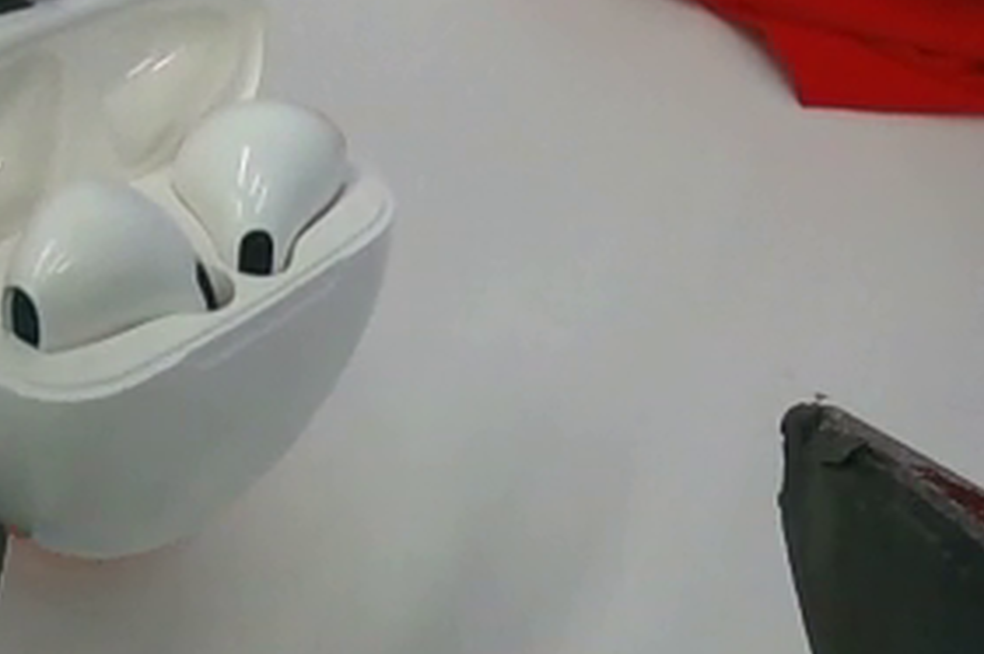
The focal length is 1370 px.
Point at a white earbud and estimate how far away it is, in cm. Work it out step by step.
Location: (257, 176)
Edge pixels: (193, 130), (314, 219)
Size in pixels = sqrt((314 - 193)^2 + (219 - 130)^2) = 150 px
Physical size ≈ 1.3 cm
Distance = focal length * physical size / size in pixels = 1370 * 1.3 / 150 = 11.9 cm
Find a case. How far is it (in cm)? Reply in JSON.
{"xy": [103, 449], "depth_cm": 11.4}
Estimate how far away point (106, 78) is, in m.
0.119
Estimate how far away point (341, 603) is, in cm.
26.2
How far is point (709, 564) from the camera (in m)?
0.281
